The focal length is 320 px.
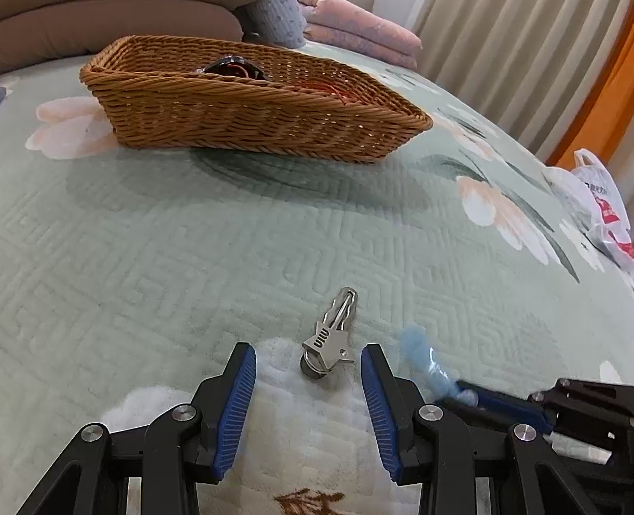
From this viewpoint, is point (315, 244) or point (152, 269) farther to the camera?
point (315, 244)

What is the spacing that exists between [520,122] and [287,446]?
1.947 metres

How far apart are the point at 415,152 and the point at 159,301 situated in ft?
1.135

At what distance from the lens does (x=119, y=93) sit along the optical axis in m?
0.146

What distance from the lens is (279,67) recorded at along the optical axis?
0.325m

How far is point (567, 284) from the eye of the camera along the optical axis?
0.290 m

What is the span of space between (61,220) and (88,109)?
172mm

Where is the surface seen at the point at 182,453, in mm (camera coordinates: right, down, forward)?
(-33, 48, 63)

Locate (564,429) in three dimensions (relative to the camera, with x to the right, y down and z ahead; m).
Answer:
(0.125, 0.085, 0.107)

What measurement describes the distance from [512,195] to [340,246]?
1.236 feet

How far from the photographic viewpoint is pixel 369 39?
1.146 m

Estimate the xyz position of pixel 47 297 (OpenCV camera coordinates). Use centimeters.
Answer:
(-12.1, 1.7, 10.6)

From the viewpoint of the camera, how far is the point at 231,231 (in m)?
0.172

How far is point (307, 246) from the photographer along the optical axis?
184 millimetres

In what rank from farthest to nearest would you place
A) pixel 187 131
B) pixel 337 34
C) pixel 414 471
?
pixel 337 34 > pixel 187 131 > pixel 414 471

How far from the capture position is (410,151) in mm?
369

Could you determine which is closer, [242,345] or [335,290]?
[242,345]

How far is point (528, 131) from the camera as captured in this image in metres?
1.395

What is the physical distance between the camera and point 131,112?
0.547ft

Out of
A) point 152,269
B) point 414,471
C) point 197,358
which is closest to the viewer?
point 414,471

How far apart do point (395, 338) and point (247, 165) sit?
157 mm

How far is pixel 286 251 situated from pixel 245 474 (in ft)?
0.378
